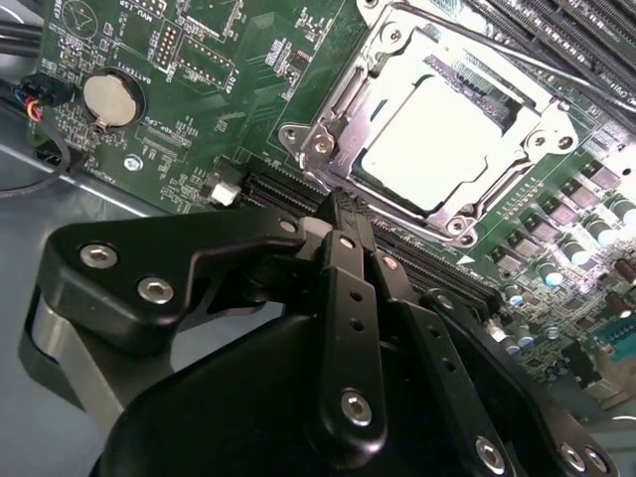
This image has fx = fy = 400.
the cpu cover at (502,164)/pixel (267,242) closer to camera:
pixel (267,242)
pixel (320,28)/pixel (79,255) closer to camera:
pixel (79,255)
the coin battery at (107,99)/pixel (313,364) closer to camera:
pixel (313,364)
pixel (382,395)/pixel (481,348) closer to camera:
pixel (382,395)
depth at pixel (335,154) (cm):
15.7
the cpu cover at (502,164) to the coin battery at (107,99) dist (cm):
15.5
